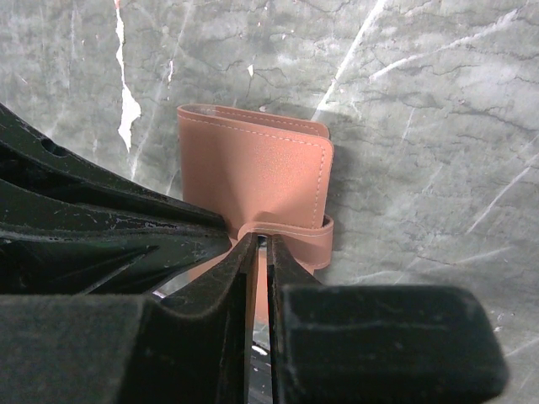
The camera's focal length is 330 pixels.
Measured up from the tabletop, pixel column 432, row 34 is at 0cm.
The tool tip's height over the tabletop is 2cm.
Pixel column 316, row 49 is 0cm above the tabletop.
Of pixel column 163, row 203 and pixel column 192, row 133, pixel column 163, row 203 is higher.
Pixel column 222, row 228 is 2cm above the tabletop.
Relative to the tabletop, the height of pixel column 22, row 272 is 9cm.
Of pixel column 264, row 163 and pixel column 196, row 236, pixel column 196, row 236 is higher.
